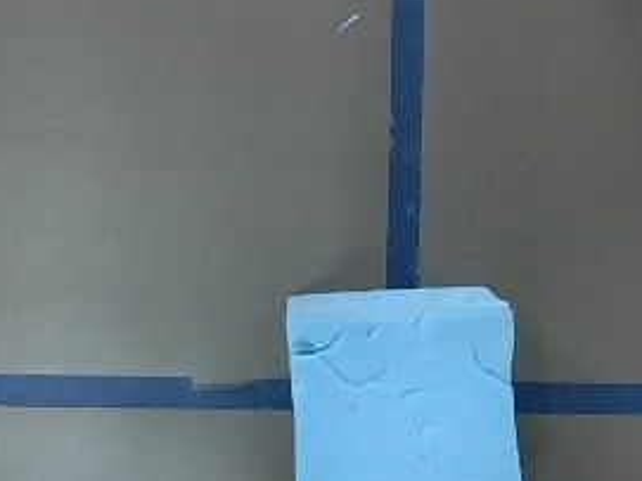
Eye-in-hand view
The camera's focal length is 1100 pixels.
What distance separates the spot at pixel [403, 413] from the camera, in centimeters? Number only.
27.9
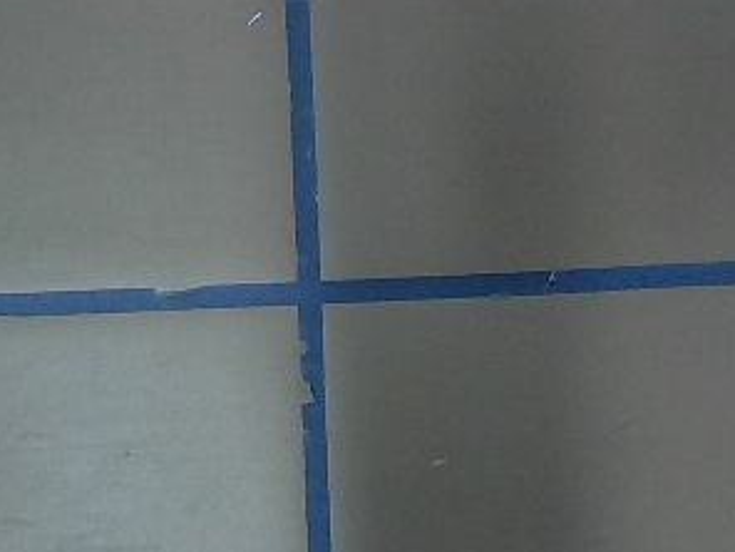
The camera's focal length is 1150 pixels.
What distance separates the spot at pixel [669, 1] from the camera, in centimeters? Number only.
47.8
